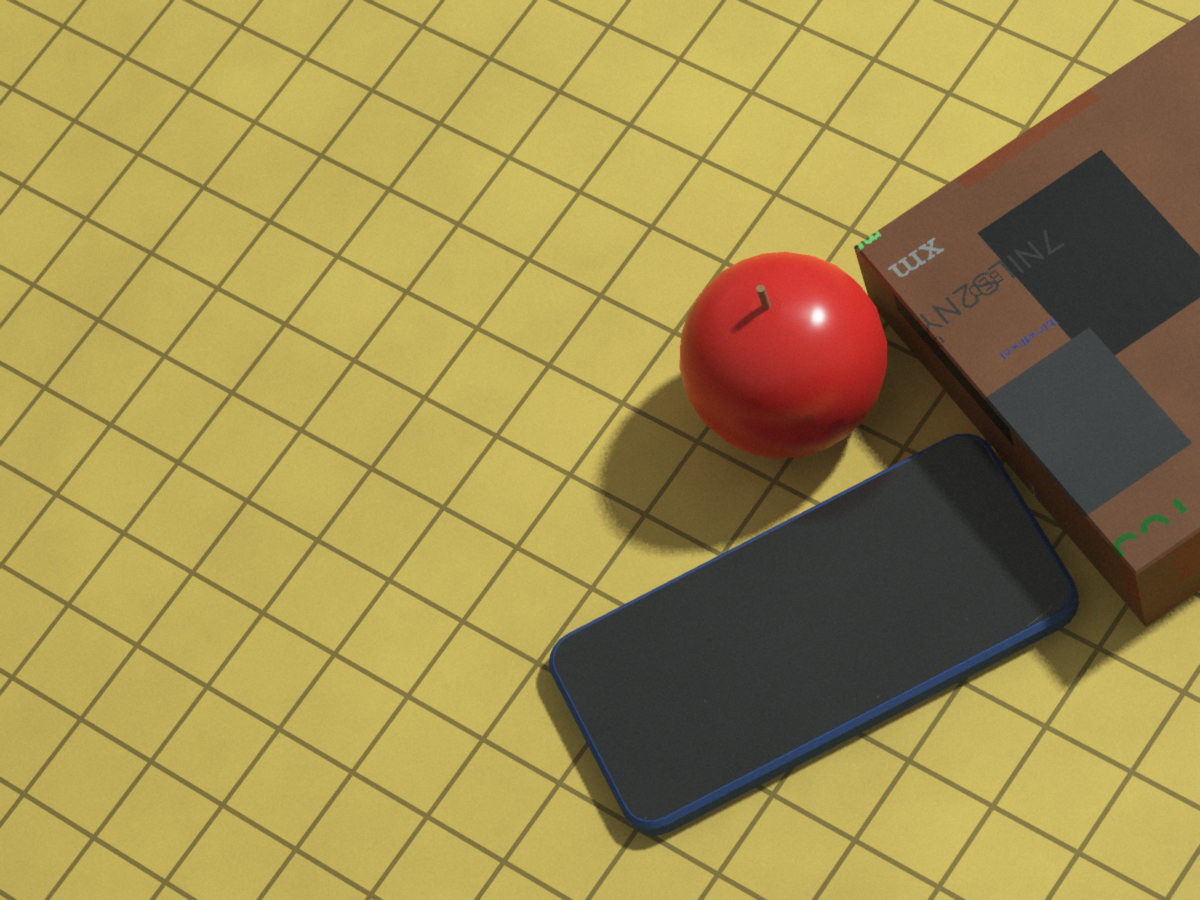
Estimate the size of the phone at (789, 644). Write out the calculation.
Physical span ≈ 14.7 cm
Endpoints: (589, 748), (1034, 518)
Span in pixels = √((1034 − 589)² + (748 − 518)²) = 501 px
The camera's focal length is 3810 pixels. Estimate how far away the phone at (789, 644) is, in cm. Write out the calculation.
Depth = focal length × physical span / span in pixels = 3810 × 14.7 / 501 = 111.8 cm
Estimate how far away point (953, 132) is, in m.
1.198
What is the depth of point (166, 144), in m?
1.262
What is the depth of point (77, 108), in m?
1.277
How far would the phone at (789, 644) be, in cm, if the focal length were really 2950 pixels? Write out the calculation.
Depth = focal length × physical span / span in pixels = 2950 × 14.7 / 501 = 86.6 cm
